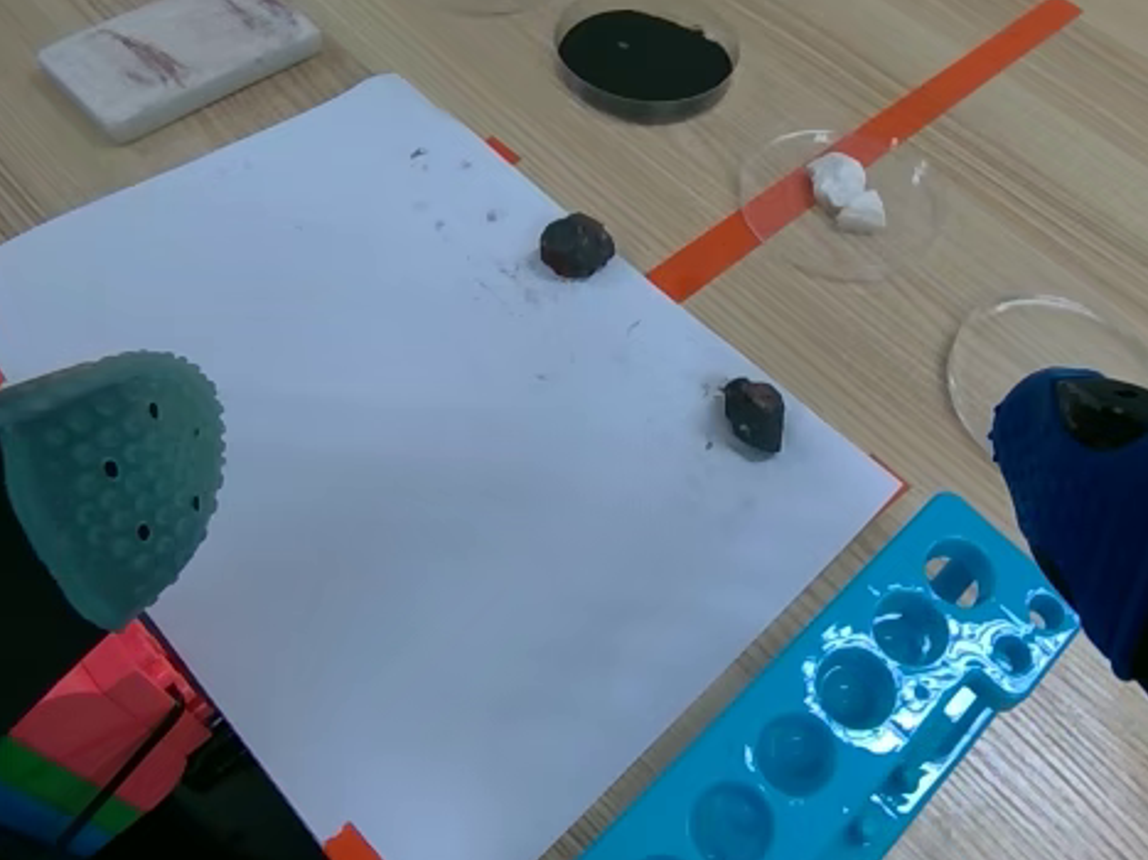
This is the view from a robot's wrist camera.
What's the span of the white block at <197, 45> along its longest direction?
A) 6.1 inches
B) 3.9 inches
B)
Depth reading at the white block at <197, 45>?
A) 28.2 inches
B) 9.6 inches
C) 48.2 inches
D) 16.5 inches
D)
